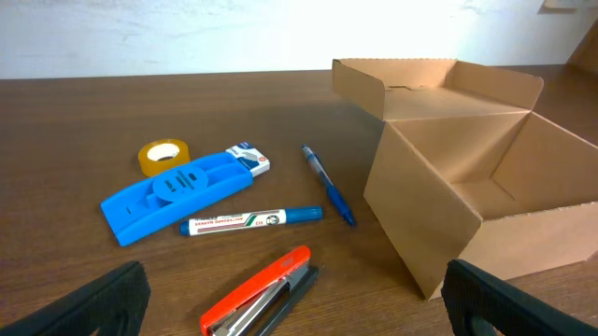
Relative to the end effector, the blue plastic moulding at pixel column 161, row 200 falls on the left.
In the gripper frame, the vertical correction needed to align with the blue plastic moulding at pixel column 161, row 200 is 84 millimeters down.
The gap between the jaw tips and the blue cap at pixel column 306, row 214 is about 217 millimeters.
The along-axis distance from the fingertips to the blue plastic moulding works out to 178 millimeters.
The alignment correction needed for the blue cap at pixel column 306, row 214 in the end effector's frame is 7 millimeters right and 107 millimeters down.
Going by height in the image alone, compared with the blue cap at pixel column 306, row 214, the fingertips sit lower.
